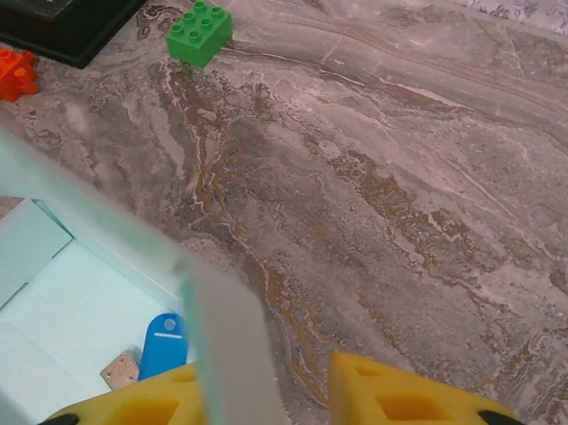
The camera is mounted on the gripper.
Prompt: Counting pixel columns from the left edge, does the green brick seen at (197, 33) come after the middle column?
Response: no

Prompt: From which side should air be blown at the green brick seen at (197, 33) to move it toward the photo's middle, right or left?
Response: left

